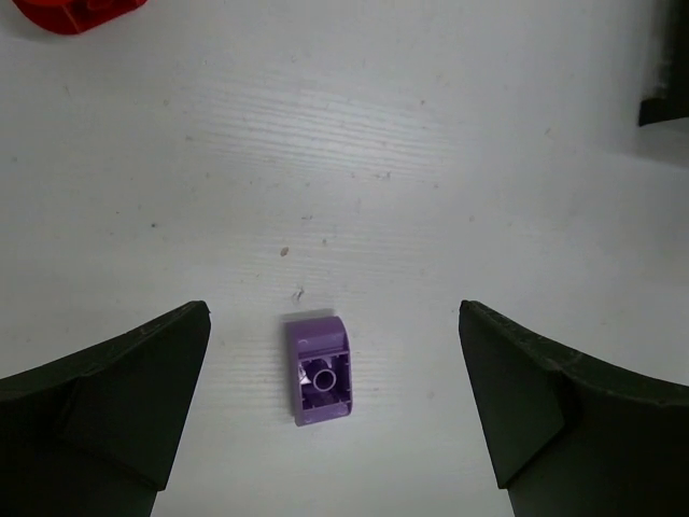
**Give an estimate of the overall length of the purple lego at (317,341). Answer in meters.**
0.06 m

**What's the z-distance of the purple lego at (317,341) from the camera? Answer in meters.**
0.24 m

**Planning a pinch grasp: is the purple lego at (317,341) narrower than the 0.018 m finger gap? Yes or no?**
no

